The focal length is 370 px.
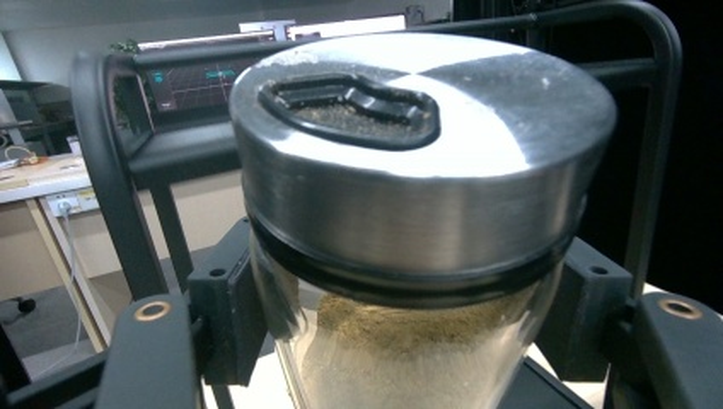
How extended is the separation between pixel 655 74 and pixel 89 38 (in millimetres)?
5409

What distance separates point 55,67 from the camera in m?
4.046

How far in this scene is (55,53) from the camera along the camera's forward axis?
404.6 cm

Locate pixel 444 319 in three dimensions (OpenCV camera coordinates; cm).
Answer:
(1.4, 1.9, 6.1)

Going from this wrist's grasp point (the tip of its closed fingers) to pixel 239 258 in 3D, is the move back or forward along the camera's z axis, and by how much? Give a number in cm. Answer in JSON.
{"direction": "back", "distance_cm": 3.4}

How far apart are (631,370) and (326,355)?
0.056m

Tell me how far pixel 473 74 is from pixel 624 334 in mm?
57

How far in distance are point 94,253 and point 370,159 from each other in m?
1.596

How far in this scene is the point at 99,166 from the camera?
0.127m

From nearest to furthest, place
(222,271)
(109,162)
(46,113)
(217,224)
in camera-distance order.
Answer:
(222,271), (109,162), (217,224), (46,113)

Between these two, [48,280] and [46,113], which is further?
[46,113]

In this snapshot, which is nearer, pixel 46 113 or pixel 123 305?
pixel 123 305

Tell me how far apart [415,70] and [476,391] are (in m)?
0.064

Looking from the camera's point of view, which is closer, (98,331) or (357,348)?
(357,348)

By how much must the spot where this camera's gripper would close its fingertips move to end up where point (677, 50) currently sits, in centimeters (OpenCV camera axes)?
(16.2, -9.1, 8.6)

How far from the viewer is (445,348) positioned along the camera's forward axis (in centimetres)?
6.4

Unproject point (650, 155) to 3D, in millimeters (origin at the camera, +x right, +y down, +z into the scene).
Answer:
(161, -27, 204)

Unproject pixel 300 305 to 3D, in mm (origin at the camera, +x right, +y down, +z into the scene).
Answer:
(-11, 18, 66)

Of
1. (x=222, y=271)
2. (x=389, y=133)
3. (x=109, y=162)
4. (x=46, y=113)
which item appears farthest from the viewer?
(x=46, y=113)

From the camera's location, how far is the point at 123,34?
4.271 m

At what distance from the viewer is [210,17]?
459.4cm

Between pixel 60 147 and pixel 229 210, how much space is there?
12.019 ft

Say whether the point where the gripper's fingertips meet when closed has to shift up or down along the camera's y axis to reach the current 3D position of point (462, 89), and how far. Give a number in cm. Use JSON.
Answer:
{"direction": "up", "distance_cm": 2.8}

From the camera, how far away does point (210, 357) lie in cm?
7.6

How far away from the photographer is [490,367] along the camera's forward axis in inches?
2.78

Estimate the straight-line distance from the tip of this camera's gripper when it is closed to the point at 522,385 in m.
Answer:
0.272

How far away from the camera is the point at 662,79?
20.2 cm
